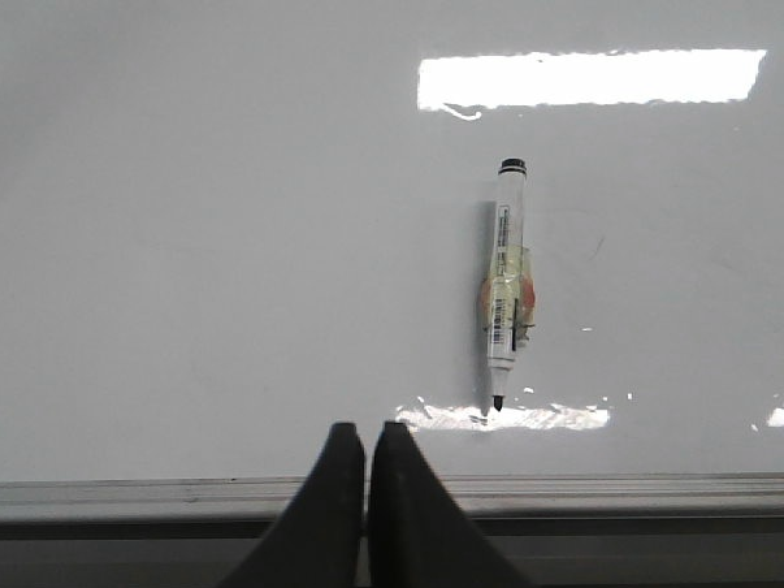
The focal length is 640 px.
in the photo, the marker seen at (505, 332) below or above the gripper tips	Above
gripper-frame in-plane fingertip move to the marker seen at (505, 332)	Right by 7.4 cm and down by 6.7 cm
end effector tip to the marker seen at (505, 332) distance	22.6 cm
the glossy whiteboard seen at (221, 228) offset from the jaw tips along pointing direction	26.0 cm
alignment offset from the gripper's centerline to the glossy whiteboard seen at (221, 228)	Left by 8.1 cm and down by 2.6 cm
